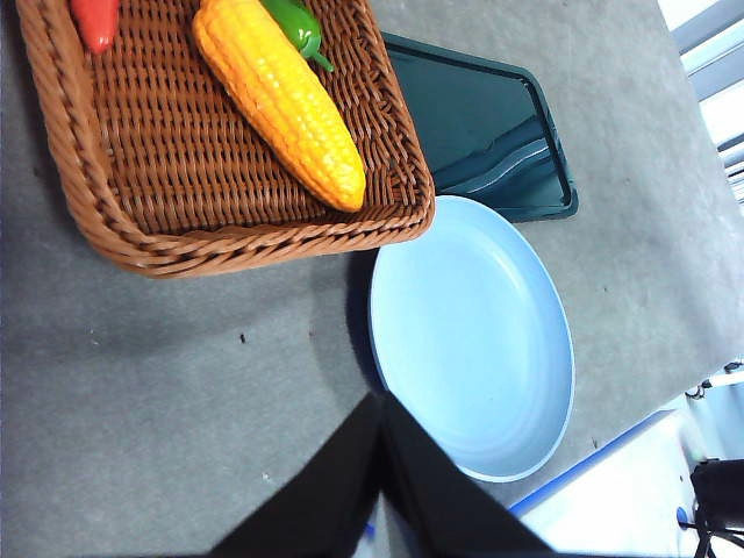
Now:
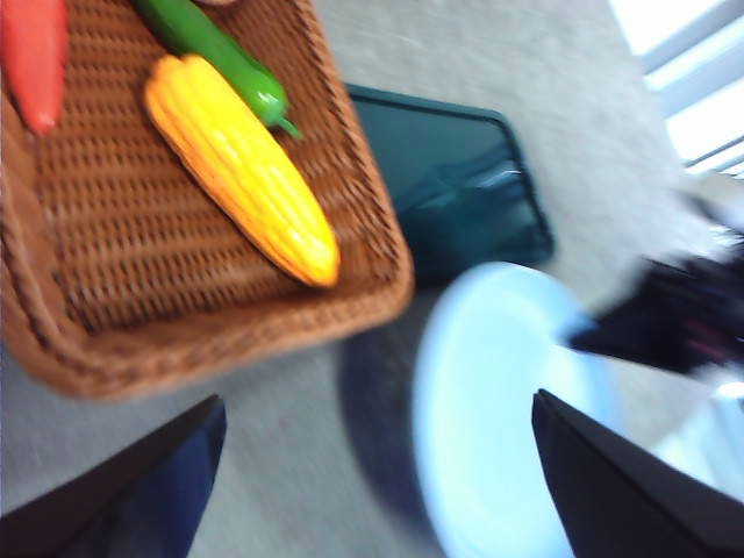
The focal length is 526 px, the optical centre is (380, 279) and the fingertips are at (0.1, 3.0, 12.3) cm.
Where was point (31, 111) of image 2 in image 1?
[91, 30]
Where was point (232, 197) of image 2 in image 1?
[272, 122]
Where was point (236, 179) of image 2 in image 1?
[276, 104]
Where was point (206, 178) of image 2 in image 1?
[248, 104]
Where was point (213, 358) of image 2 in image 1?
[254, 253]
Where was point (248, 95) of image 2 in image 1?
[289, 32]
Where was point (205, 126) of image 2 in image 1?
[248, 52]
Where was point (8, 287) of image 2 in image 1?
[78, 171]
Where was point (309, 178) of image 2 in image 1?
[343, 110]
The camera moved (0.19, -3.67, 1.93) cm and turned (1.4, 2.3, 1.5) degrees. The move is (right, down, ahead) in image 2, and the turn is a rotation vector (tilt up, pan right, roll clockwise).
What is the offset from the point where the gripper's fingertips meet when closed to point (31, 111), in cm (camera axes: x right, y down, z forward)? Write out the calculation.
In image 1: (91, 30)
Lens distortion: small
With the camera's turn undone = (91, 30) rotated by (-1.4, -2.3, -1.5) degrees = (60, 48)
Parallax in y = 48 − 111 = -63 px
Pixels from centre = 48 − 279 = -231 px
Depth = (focal length × move down − pixels from centre × move ahead) ÷ parallax = (526 × (-3.67) − (-231) × 1.93) ÷ (-63) = (-1930.42 − (-445.83)) ÷ (-63) = -1484.59 ÷ (-63) = 23.6 cm
Right of the camera = (x − centre x) × depth ÷ focal length = (31 − 380) × 23.6 ÷ 526 = -15.7 cm
Down from the camera = (y − centre y) × depth ÷ focal length = (111 − 279) × 23.6 ÷ 526 = -7.5 cm
From the fingertips = (right, down, depth) − fingertips = (-15.7, -7.5, 23.6) − (0.1, 3.0, 12.3) = (-15.8, -10.5, 11.3) cm
Is that point where the fingertips would close? no
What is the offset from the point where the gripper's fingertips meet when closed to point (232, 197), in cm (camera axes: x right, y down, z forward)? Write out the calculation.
In image 1: (272, 122)
Lens distortion: small
With the camera's turn undone = (272, 122) rotated by (-1.4, -2.3, -1.5) degrees = (247, 138)
Parallax in y = 138 − 197 = -59 px
Pixels from centre = 138 − 279 = -141 px
Depth = (focal length × move down − pixels from centre × move ahead) ÷ parallax = (526 × (-3.67) − (-141) × 1.93) ÷ (-59) = (-1930.42 − (-272.13)) ÷ (-59) = -1658.29 ÷ (-59) = 28.1 cm
Right of the camera = (x − centre x) × depth ÷ focal length = (232 − 380) × 28.1 ÷ 526 = -7.9 cm
Down from the camera = (y − centre y) × depth ÷ focal length = (197 − 279) × 28.1 ÷ 526 = -4.4 cm
From the fingertips = (right, down, depth) − fingertips = (-7.9, -4.4, 28.1) − (0.1, 3.0, 12.3) = (-8.0, -7.4, 15.8) cm
Is that point where the fingertips would close? no
